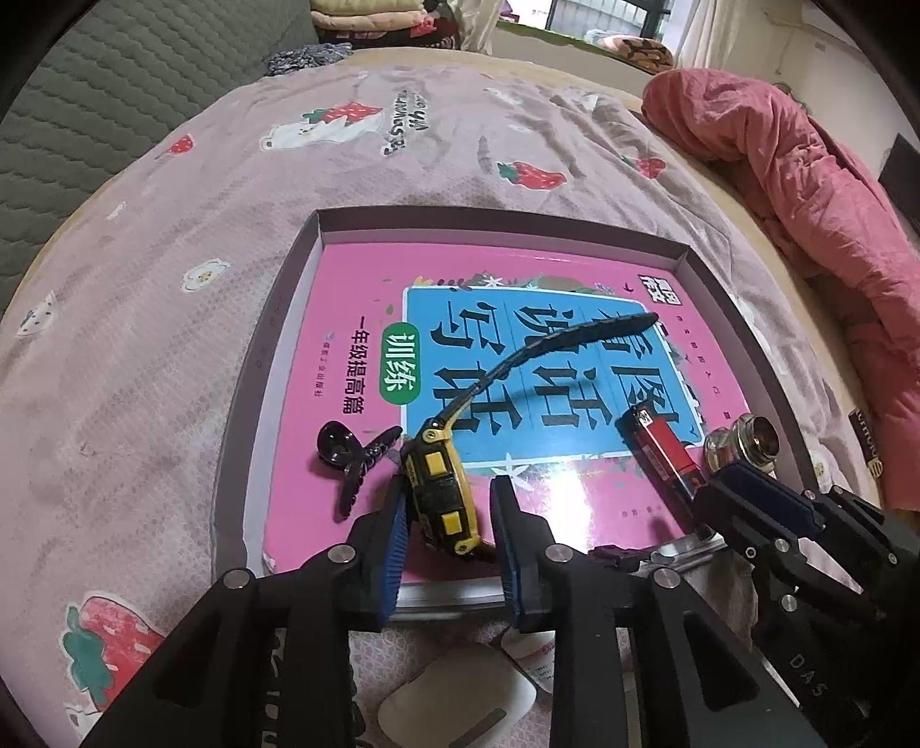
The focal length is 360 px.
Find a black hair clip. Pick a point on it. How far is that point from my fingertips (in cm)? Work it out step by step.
Where the fingertips would meet: pixel (454, 486), depth ≈ 13.1 cm
Black hair clip: pixel (340, 447), depth ≈ 13.1 cm
Forward = object depth - fingertip depth = 13.1 - 13.1 = 0.0 cm
Right of the fingertips ≈ -4.4 cm
Down from the fingertips ≈ -1.4 cm
Straight-line distance = √(forward² + right² + down²) = √(0.0² + (-4.4)² + (-1.4)²) = 4.6 cm
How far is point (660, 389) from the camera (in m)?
0.183
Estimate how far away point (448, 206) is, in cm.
21.3
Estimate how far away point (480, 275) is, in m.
0.217
